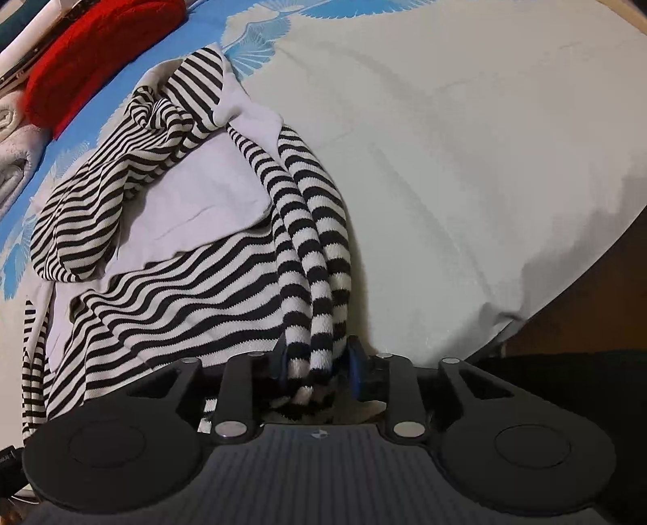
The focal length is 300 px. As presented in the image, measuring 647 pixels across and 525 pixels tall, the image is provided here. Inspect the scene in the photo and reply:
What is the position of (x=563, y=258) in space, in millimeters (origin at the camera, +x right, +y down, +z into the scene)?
(163, -8, 156)

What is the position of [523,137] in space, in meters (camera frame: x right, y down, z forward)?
(0.166, -0.110, 0.189)

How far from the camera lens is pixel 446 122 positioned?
0.213 m

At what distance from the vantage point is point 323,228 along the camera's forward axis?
15.7cm

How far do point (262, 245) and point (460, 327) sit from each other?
139mm

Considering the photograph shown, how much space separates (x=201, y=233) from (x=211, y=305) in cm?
6.9

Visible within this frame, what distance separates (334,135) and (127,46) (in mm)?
823

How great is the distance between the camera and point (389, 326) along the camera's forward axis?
17.5 cm

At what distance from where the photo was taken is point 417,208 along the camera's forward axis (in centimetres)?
19.5

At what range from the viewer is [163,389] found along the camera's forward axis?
0.245 feet

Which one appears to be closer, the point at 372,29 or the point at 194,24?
the point at 372,29

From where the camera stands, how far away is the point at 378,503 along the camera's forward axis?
3.8 cm

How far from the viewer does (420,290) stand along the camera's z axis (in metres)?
0.177

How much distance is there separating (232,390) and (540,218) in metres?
0.210

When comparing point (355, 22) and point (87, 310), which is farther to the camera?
point (355, 22)

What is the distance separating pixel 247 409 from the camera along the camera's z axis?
6.5cm

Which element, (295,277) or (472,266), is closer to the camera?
(295,277)

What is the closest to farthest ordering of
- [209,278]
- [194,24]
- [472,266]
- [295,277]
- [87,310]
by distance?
[295,277], [472,266], [209,278], [87,310], [194,24]

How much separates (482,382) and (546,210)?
0.164 m

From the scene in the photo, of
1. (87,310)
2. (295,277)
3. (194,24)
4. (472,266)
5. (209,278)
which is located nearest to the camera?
(295,277)

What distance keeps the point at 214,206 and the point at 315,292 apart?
0.495 ft

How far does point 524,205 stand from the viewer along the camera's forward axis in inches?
6.83

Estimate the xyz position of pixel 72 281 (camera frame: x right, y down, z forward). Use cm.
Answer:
(-26.5, 1.1, 24.2)
